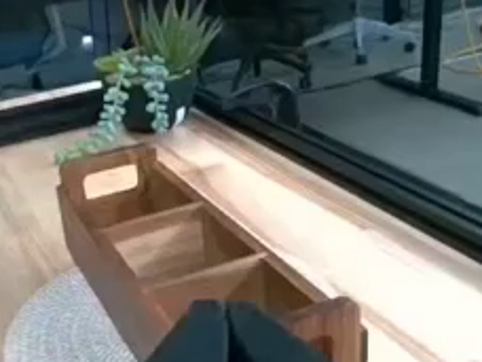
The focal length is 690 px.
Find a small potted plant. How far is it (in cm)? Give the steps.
Location: (146, 70)
Edge pixels: (96, 67), (188, 105)
Size in pixels = sqrt((188 - 96)^2 + (105 - 67)^2) = 100 px
True size ≈ 10.5 cm
Distance from the camera = focal length * true size / size in pixels = 690 * 10.5 / 100 = 72.5 cm
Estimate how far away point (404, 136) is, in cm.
294.9
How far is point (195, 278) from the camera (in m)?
0.34
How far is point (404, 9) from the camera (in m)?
4.41
